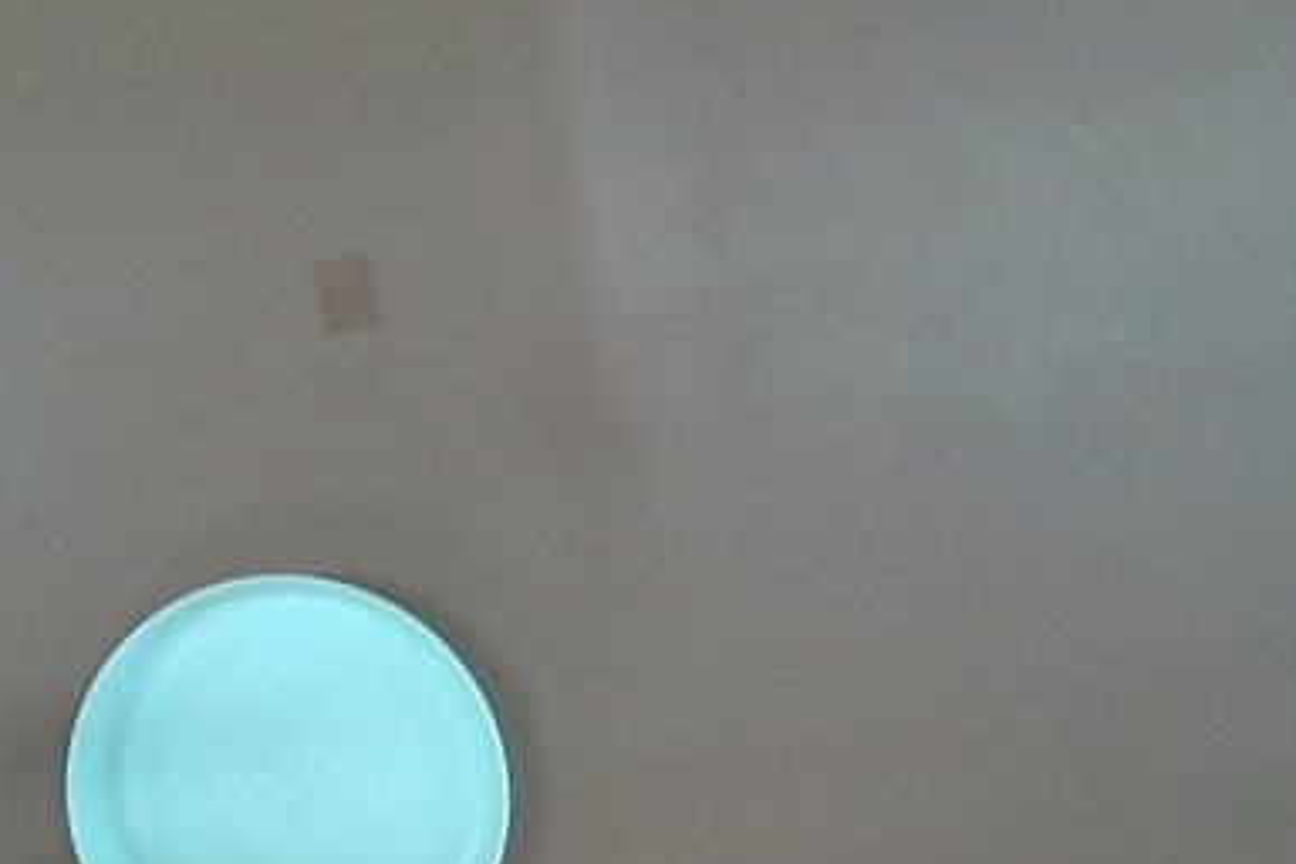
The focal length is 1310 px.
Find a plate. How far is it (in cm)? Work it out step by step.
Pixel: (285, 781)
Edges: (69, 793), (507, 793)
Span in pixels = 507 − 69 = 438 px
Real span ≈ 18.5 cm
Depth = focal length × real span ÷ span in pixels = 1310 × 18.5 ÷ 438 = 55.3 cm
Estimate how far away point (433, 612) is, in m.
0.548
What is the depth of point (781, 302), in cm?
52.6
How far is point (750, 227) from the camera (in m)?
0.523
